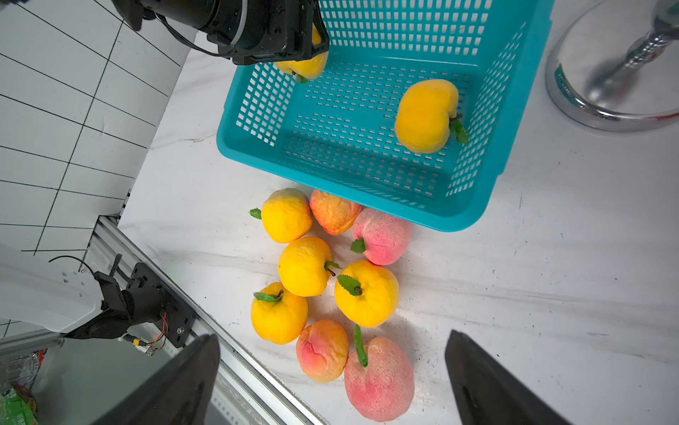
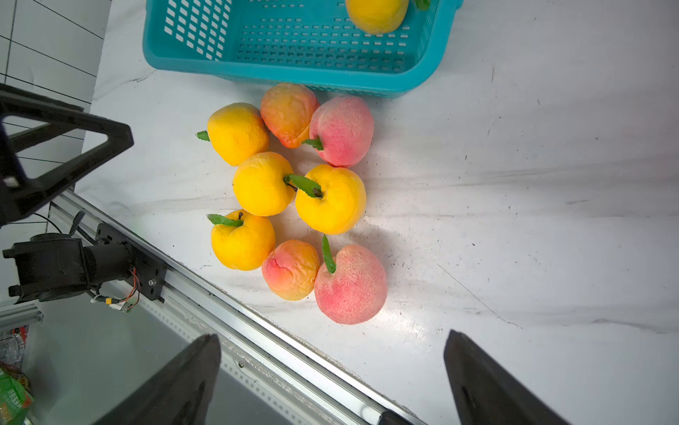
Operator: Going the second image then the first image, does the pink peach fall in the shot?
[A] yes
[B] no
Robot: [A] yes
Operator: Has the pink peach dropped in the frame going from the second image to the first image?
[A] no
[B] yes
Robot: [B] yes
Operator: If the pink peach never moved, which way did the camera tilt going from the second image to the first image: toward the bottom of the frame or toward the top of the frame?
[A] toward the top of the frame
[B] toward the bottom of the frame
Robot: [A] toward the top of the frame
